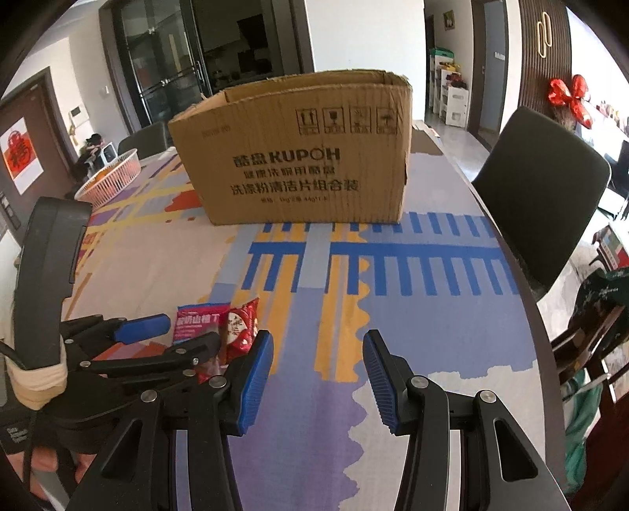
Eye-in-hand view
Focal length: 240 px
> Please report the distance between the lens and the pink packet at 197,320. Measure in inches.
7.3 inches
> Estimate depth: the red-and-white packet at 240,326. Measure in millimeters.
175 millimeters
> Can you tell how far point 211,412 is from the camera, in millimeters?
60 millimeters
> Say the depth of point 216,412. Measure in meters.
0.061 meters
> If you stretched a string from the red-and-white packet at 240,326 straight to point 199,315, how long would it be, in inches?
1.8 inches
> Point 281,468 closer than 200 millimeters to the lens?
yes
